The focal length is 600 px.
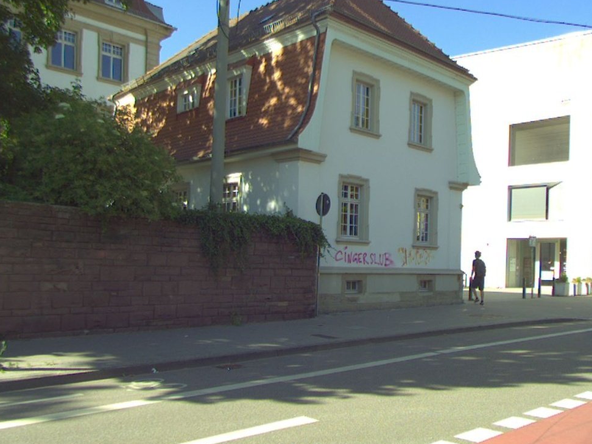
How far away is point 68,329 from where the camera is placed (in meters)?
11.0

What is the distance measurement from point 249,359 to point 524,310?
41.6 feet

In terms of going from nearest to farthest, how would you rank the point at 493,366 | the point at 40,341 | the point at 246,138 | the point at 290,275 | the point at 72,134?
the point at 493,366 → the point at 40,341 → the point at 72,134 → the point at 290,275 → the point at 246,138

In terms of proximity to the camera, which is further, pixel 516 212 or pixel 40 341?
pixel 516 212

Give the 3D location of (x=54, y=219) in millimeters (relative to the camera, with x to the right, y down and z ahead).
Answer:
(-4407, -45, 10865)

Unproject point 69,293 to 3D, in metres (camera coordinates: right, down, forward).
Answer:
(-4.21, 1.28, 11.00)

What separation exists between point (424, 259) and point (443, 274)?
108 cm

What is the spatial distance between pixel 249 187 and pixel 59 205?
7.89m

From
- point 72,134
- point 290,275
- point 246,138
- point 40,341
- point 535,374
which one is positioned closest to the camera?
point 535,374

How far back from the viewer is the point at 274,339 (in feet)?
37.6

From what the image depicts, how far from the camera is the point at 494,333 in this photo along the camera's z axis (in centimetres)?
1436

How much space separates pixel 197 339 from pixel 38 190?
3.91 meters

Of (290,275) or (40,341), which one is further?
(290,275)

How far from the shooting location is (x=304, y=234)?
1514 centimetres

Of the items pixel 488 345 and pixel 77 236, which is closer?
pixel 77 236

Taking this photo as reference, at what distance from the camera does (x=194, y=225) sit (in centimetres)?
1308

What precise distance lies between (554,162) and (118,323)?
29.8 m

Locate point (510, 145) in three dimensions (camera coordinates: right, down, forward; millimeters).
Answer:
(12862, -4384, 37448)

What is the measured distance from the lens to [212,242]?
13.2 m

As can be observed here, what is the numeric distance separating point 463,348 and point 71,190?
781cm

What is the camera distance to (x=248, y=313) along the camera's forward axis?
14.1 metres

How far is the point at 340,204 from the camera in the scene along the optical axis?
58.3 ft

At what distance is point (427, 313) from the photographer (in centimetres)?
1747
